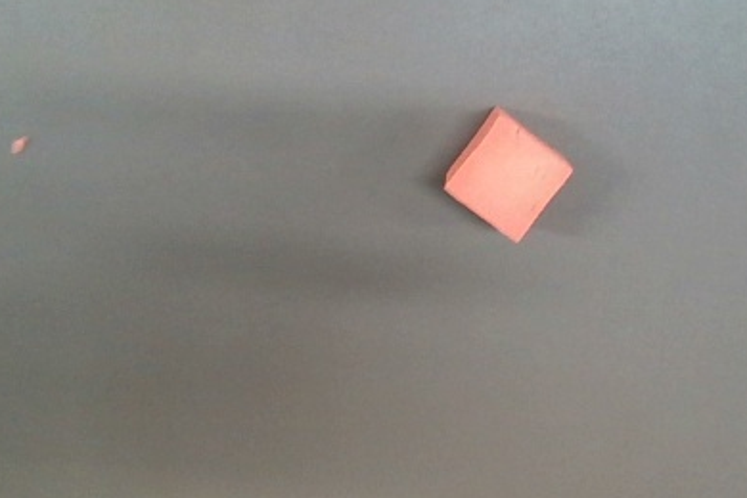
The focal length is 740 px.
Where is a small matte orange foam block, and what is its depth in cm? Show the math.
Position in the image: (508, 173)
Edges: (467, 145), (545, 204)
Span in pixels = sqrt((545 - 467)^2 + (204 - 145)^2) = 98 px
Actual span: about 6.5 cm
Distance from the camera = focal length * actual span / span in pixels = 740 * 6.5 / 98 = 49.1 cm
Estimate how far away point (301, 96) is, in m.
0.52
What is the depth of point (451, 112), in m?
0.52
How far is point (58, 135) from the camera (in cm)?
54.2
